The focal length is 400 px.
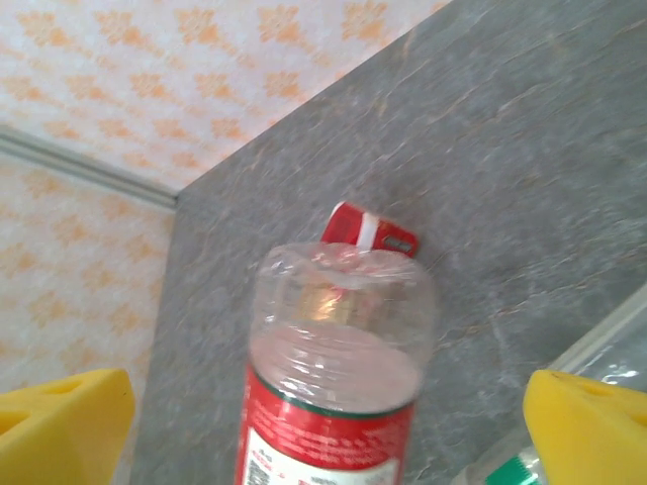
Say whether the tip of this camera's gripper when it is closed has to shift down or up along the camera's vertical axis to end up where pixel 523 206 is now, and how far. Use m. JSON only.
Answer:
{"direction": "up", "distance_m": 0.059}

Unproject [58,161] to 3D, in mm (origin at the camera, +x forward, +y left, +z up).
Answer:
(695, 479, 139)

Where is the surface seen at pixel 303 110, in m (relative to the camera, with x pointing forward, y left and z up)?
(0.540, 0.033, 0.176)

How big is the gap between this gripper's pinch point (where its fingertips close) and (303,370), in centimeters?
2.3

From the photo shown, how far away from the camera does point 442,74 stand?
14.86 inches

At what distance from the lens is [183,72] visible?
0.516 metres

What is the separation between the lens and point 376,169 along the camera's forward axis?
15.98 inches

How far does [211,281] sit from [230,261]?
55 millimetres

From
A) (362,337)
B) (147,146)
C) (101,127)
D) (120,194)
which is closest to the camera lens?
(362,337)

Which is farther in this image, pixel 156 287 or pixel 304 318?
pixel 156 287

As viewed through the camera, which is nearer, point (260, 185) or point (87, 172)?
point (260, 185)

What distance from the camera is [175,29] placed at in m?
0.453

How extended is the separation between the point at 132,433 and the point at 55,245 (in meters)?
0.349

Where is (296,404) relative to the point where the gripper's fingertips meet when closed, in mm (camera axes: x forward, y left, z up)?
(18, 9, -11)

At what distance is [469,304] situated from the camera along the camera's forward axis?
295mm

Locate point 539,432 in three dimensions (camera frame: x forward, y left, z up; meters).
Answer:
(0.088, -0.048, -0.044)

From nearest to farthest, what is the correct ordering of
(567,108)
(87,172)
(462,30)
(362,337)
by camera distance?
(362,337), (567,108), (462,30), (87,172)

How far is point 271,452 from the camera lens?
117mm

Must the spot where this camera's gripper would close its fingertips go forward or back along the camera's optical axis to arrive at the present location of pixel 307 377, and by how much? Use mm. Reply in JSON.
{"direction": "forward", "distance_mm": 20}

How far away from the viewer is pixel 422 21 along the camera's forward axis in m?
0.419

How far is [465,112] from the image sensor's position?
345 mm

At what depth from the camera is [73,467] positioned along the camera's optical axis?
0.074 metres

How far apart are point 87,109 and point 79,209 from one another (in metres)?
0.210

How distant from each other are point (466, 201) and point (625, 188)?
0.106m

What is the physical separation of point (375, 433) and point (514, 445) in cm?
14.4

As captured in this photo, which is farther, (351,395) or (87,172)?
(87,172)
